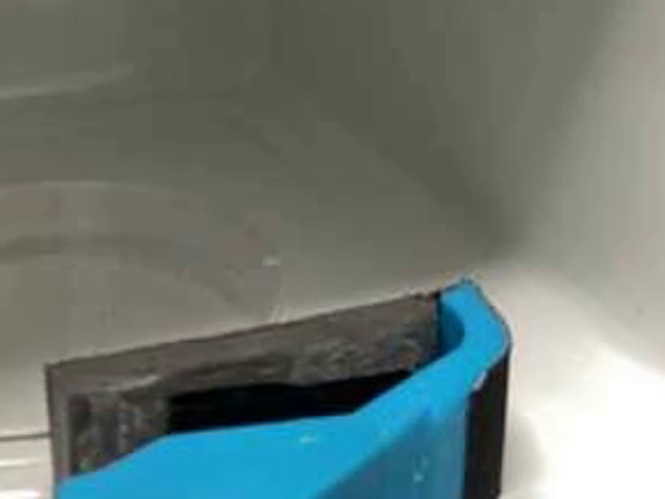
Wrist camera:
Prompt: The surface at (307, 263) and the surface at (33, 116): how much farther off is the second one (cm)? Round it.
Response: 9

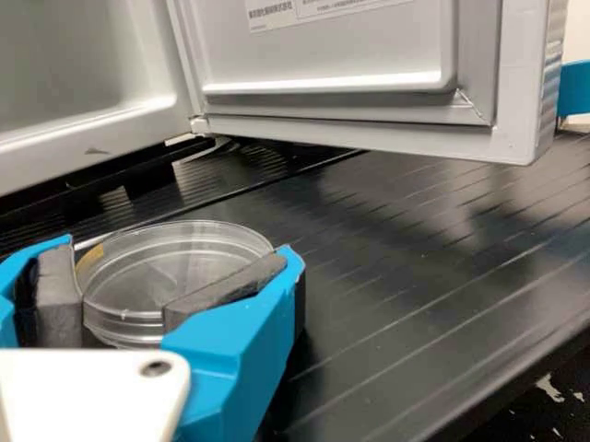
Prompt: The surface at (441, 105) and the surface at (224, 22): how much farther off is the second one (cm)? Round it.
Response: 12

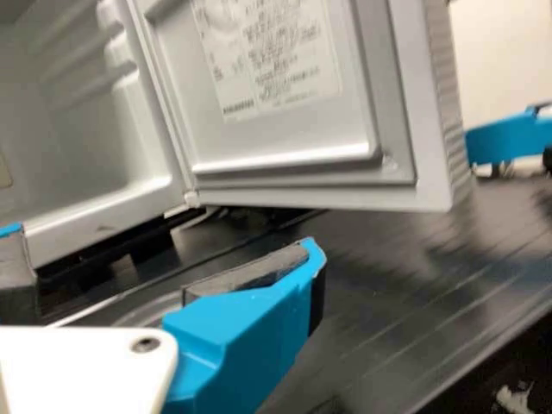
Prompt: The surface at (468, 368) and the surface at (251, 129): how much farther off is the second one (cm)? Round it.
Response: 18

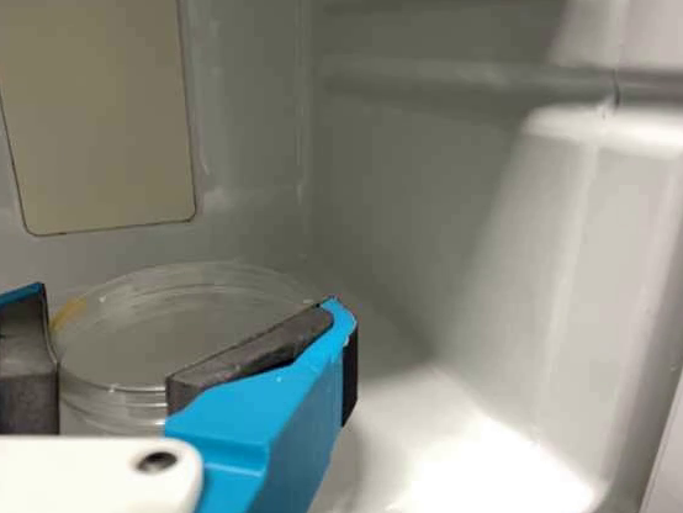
Prompt: The surface at (597, 461) and the surface at (364, 32): how much farther off is the second one (cm)? Round it.
Response: 11

